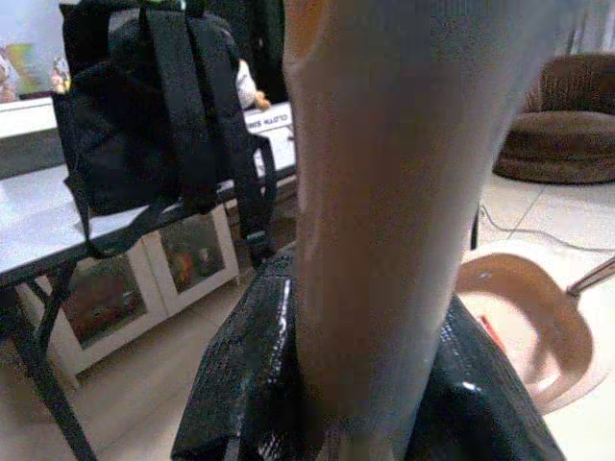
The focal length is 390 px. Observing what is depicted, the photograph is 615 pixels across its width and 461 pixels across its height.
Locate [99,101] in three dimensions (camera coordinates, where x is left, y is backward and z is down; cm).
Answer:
(26.4, -49.0, -16.3)

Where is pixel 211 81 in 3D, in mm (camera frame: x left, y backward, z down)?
(122, -491, -188)

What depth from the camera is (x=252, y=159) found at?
54.3 centimetres

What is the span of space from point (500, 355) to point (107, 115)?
543mm

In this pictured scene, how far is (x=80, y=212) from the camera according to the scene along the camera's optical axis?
1.709ft

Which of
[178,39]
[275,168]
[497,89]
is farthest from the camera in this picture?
[275,168]

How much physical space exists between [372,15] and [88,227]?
545 mm

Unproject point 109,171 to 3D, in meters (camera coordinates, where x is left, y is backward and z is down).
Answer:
(0.263, -0.512, -0.078)

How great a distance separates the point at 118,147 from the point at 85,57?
117 mm

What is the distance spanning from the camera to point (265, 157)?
0.66 metres

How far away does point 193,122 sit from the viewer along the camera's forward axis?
0.48 metres

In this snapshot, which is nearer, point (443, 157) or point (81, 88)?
point (443, 157)

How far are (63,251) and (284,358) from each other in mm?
503

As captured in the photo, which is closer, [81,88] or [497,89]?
[497,89]

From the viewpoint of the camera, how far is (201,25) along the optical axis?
478mm

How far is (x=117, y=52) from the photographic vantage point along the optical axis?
1.515 feet

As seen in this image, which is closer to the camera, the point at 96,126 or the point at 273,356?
the point at 273,356

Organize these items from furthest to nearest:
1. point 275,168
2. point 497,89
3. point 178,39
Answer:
point 275,168 → point 178,39 → point 497,89

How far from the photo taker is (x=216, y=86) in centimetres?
49.6

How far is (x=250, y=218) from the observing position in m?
0.55

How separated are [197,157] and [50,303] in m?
0.37

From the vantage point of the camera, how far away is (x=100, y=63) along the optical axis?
478mm
